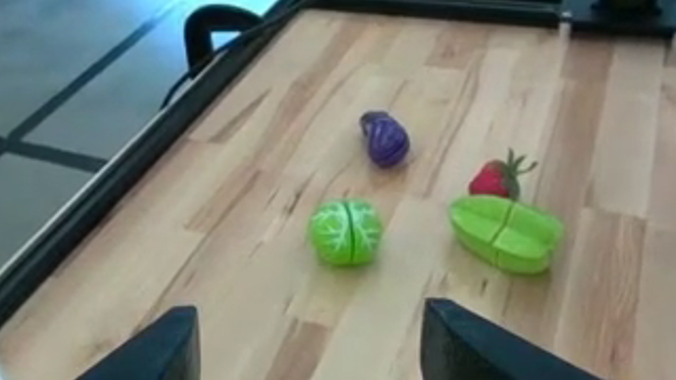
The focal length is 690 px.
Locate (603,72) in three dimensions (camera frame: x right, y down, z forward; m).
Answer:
(0.259, -0.116, 0.724)

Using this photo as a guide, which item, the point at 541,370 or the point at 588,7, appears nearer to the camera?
the point at 541,370

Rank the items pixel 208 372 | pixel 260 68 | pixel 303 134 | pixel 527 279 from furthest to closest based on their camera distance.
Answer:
1. pixel 260 68
2. pixel 303 134
3. pixel 527 279
4. pixel 208 372

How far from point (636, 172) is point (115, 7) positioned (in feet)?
9.849

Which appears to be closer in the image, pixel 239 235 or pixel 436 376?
pixel 436 376

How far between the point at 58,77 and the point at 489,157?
2.410 m

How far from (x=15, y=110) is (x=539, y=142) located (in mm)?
2289

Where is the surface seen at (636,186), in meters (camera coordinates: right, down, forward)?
(0.234, -0.002, 0.580)

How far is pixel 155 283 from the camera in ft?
1.655

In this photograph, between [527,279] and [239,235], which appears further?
[239,235]

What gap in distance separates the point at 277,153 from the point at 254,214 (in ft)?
0.293

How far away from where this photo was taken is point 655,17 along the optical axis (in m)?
0.760

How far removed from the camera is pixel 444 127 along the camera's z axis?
661mm

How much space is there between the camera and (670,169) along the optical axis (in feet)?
1.953

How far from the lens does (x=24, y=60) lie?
9.103 ft

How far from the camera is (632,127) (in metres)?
0.647

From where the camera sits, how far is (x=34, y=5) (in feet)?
10.680

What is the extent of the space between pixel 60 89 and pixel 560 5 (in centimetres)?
219.5

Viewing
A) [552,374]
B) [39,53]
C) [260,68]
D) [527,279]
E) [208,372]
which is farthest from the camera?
[39,53]

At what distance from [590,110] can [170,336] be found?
2.110 ft

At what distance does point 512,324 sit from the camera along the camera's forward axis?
1.540 feet

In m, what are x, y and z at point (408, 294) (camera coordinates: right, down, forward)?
(0.048, 0.074, 0.493)

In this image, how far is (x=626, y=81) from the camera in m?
0.711
